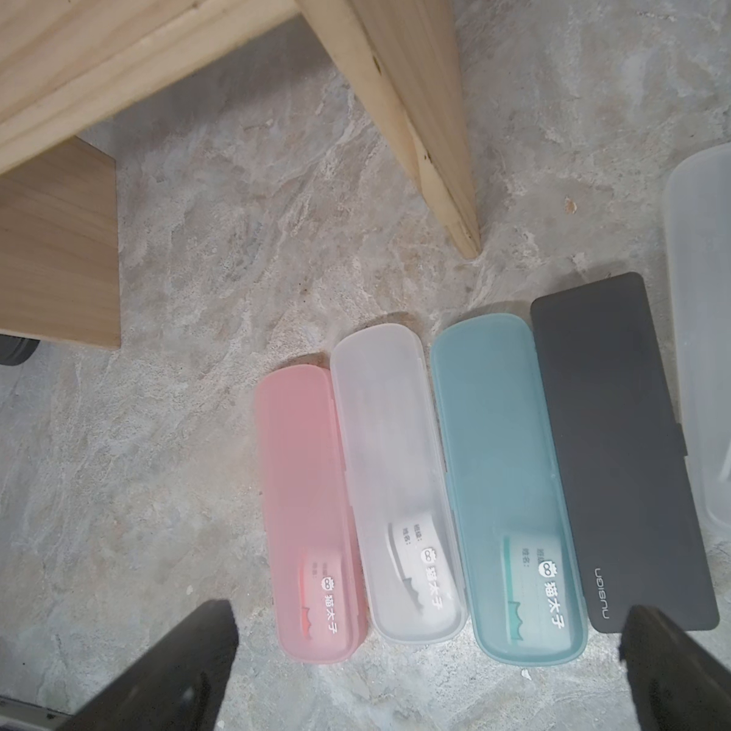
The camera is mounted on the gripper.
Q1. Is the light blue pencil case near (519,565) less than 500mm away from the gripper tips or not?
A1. yes

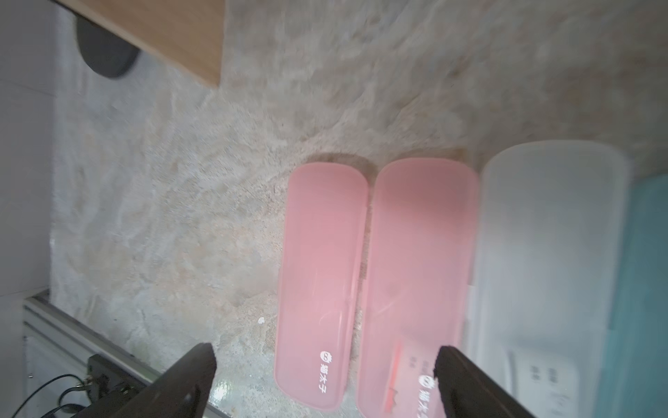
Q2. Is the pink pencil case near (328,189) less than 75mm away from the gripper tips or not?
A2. no

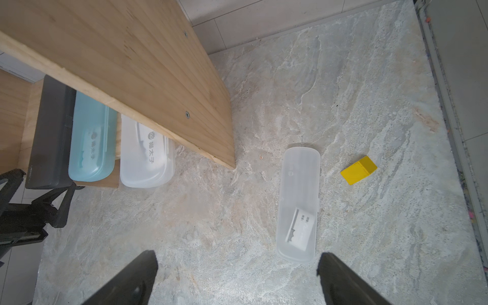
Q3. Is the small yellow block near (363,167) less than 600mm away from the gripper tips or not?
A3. yes

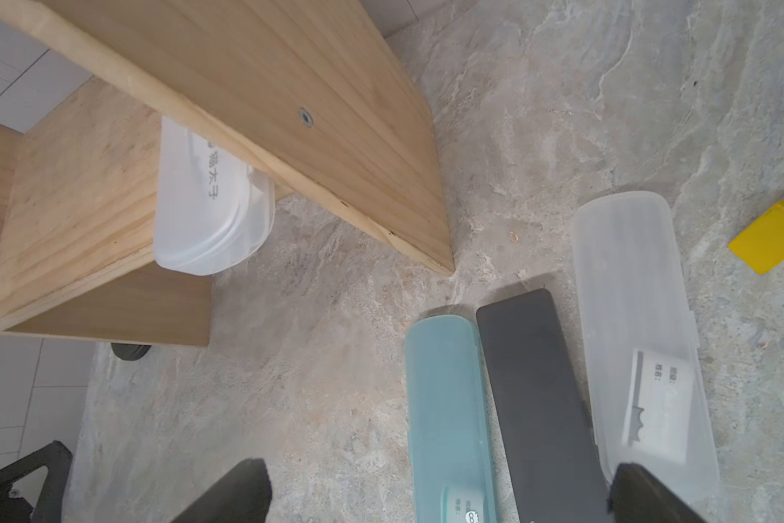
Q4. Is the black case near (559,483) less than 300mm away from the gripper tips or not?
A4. yes

